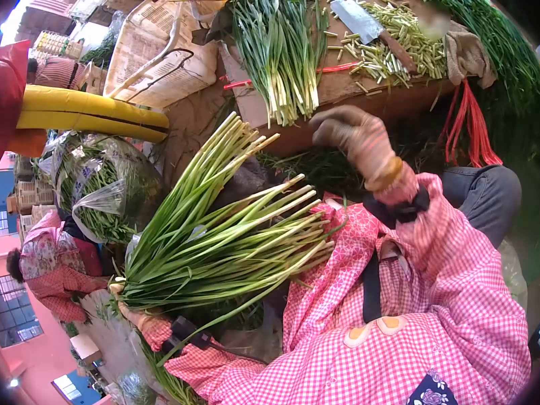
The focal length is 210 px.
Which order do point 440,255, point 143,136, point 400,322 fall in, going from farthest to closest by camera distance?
1. point 143,136
2. point 440,255
3. point 400,322

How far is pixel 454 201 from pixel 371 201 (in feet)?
1.083

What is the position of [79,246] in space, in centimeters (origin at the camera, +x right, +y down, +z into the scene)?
(-95.1, 22.3, 69.1)

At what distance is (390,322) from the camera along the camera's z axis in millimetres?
181

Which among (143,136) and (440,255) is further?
(143,136)

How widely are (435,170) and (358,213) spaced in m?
0.441

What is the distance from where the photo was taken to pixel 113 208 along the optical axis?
0.486 m

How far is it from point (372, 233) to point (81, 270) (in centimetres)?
121.1

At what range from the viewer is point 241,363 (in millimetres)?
290

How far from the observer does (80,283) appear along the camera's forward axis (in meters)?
0.662

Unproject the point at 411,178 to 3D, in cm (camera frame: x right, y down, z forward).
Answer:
(17.0, -2.8, 20.6)

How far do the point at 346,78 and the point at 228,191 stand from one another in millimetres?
343

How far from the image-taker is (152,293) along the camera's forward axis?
0.276m

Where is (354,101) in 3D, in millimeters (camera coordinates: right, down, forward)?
(184, -218, 386)

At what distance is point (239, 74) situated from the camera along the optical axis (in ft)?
1.466

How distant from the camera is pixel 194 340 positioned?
279mm

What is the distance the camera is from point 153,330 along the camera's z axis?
0.871ft

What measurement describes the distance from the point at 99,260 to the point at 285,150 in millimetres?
1061

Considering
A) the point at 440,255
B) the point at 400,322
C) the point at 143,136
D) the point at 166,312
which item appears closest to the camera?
the point at 400,322

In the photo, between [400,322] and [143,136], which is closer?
[400,322]

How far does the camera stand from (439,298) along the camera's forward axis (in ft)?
0.646

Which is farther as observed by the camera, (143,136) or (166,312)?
(143,136)

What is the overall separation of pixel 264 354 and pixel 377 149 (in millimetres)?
464
